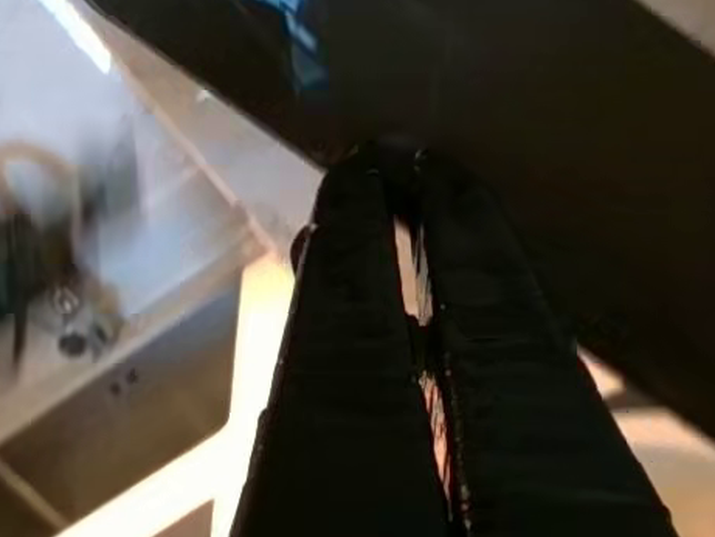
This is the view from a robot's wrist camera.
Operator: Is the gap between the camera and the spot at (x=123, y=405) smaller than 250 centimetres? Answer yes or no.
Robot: Yes.
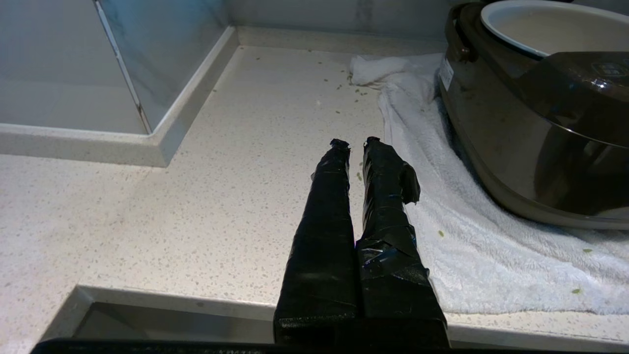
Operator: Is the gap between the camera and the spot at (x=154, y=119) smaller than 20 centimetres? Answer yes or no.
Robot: No.
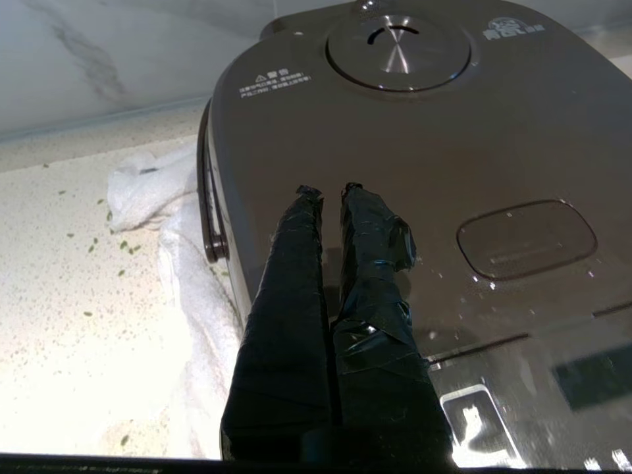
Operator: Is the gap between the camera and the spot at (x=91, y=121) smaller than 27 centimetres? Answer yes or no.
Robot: No.
